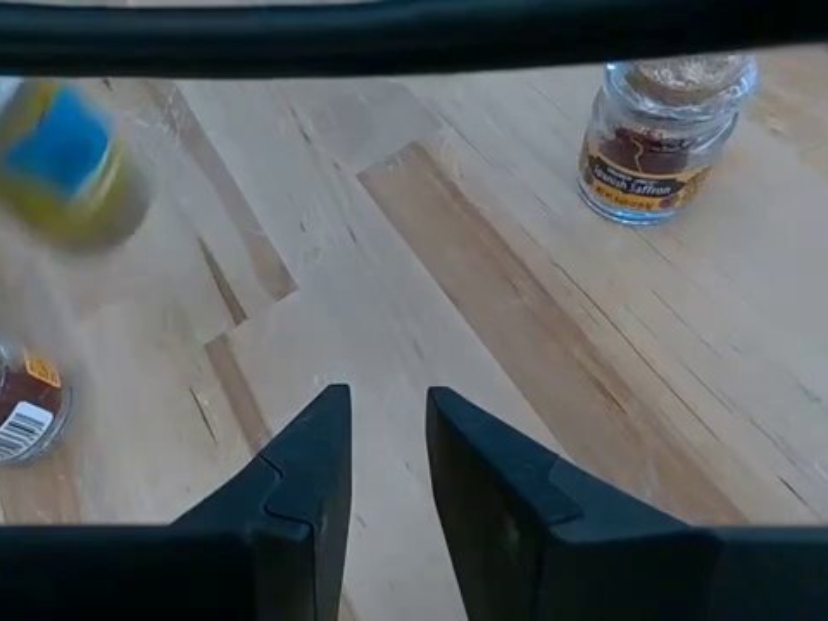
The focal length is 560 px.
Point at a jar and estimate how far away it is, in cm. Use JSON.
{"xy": [666, 104], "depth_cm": 15.7}
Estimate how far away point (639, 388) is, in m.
0.17
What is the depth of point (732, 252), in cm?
18.8
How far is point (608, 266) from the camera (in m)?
0.20
